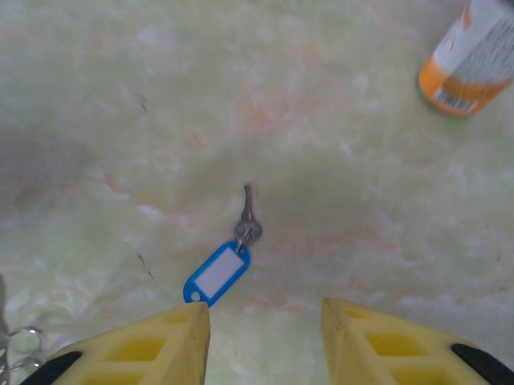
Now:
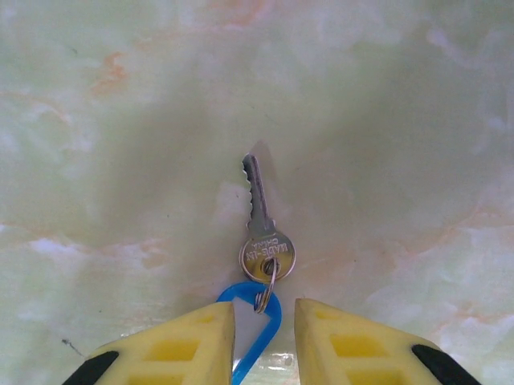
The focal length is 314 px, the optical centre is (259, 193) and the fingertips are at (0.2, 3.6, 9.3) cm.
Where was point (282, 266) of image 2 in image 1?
[254, 237]
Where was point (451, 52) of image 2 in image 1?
[350, 153]
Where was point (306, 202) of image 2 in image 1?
[271, 209]
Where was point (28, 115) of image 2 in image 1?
[155, 152]
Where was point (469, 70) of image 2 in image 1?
[359, 162]
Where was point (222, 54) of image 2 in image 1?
[244, 141]
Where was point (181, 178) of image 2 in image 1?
[215, 189]
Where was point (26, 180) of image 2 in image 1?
[146, 178]
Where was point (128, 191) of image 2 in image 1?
[189, 191]
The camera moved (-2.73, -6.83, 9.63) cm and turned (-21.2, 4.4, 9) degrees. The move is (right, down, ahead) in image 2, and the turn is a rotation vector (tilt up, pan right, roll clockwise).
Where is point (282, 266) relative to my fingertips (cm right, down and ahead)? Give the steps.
Same point in image 1: (254, 237)
Lens distortion: small
Corrected for the turn = (254, 237) rotated by (21.2, -4.4, -9) degrees = (227, 122)
Shift in y = 122 - 266 = -144 px
Pixels from centre = 122 - 193 = -71 px
Depth = (focal length * move down - pixels from centre * move ahead) / shift = (314 * (-6.83) - (-71) * 9.63) / (-144) = (-2144.62 - (-683.73)) / (-144) = -1460.89 / (-144) = 10.1 cm
Right of the camera = (x - centre x) * depth / focal length = (282 - 259) * 10.1 / 314 = 0.7 cm
Down from the camera = (y - centre y) * depth / focal length = (266 - 193) * 10.1 / 314 = 2.3 cm
Offset = (right, down, depth) - fingertips = (0.7, 2.3, 10.1) - (0.2, 3.6, 9.3) = (0.5, -1.3, 0.8) cm
Would closing now pinch that exact spot? maybe
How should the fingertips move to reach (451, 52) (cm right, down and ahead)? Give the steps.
Same point in image 1: (350, 153)
Lens distortion: small
Corrected for the turn = (350, 153) rotated by (21.2, -4.4, -9) degrees = (317, 11)
Shift in x = 317 - 451 = -134 px
Pixels from centre = 317 - 259 = 58 px
Depth = (focal length * move right - pixels from centre * move ahead) / shift = (314 * (-2.73) - 58 * 9.63) / (-134) = (-857.22 - 558.54) / (-134) = -1415.76 / (-134) = 10.6 cm
Right of the camera = (x - centre x) * depth / focal length = (451 - 259) * 10.6 / 314 = 6.5 cm
Down from the camera = (y - centre y) * depth / focal length = (52 - 193) * 10.6 / 314 = -4.8 cm
Offset = (right, down, depth) - fingertips = (6.5, -4.8, 10.6) - (0.2, 3.6, 9.3) = (6.3, -8.4, 1.3) cm
Would closing now pinch that exact spot? no
